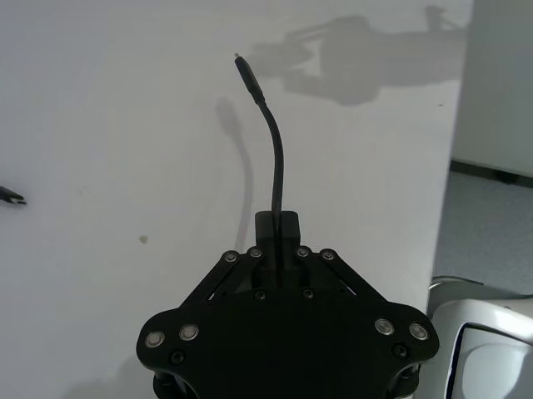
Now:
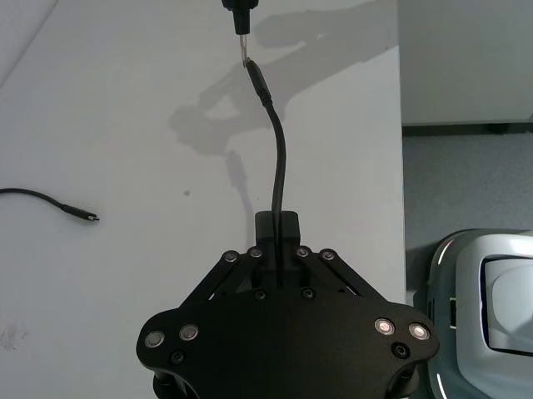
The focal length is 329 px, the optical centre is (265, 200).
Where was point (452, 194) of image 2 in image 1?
[445, 239]
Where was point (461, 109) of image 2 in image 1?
[480, 154]
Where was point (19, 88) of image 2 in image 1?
out of view
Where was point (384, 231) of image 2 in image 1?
hidden
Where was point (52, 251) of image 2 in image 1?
out of view
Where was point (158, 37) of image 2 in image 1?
out of view
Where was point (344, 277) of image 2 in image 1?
on the gripper
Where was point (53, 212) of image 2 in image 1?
out of view
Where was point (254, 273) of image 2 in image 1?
on the gripper
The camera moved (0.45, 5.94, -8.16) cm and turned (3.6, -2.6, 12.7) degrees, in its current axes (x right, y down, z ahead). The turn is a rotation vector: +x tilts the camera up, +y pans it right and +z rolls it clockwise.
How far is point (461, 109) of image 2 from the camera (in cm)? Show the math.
Match in image 1: (480, 154)
Lens distortion: small
Corrected for the turn = (480, 154) rotated by (-3.6, 2.6, -12.7) degrees = (486, 125)
Parallax in x = 486 - 461 = 25 px
Pixels from centre = 486 - 265 = 221 px
Depth = (focal length * move right - pixels from centre * move ahead) / parallax = (329 * 0.45 - 221 * (-8.16)) / 25 = (148.05 - (-1803.36)) / 25 = 1951.41 / 25 = 78.1 cm
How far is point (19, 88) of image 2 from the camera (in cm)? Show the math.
Match in image 1: out of view, so can't triangulate
Estimated depth ≈ 42.3 cm
